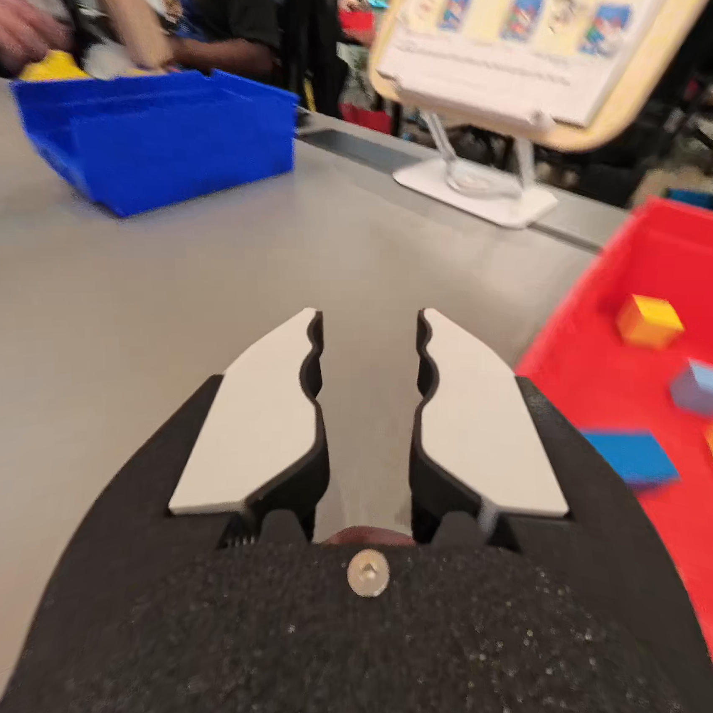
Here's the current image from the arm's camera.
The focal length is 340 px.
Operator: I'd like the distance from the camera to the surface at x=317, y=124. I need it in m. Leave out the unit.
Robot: 0.734
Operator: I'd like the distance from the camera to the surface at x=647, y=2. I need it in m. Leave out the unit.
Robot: 0.282
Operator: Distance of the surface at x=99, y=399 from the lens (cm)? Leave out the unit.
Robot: 24.4
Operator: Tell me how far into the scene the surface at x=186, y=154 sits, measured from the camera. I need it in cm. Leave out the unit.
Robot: 41.0
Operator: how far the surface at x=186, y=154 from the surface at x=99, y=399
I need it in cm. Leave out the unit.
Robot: 32.4
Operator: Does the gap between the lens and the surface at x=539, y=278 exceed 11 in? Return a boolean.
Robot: true
